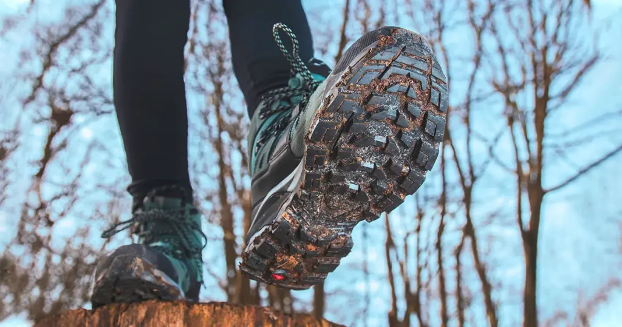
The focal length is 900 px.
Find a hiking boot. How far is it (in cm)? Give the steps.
Position in the image: (339, 152)
Edge pixels: (256, 278), (418, 34)
Size in the image = sqrt((418 - 256)^2 + (278 - 34)^2) = 293 px
Real size: about 24.0 cm
Depth = focal length * real size / size in the image = 900 * 24.0 / 293 = 73.7 cm
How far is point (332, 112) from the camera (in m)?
0.711
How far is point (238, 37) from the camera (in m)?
0.956
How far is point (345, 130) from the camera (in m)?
0.717
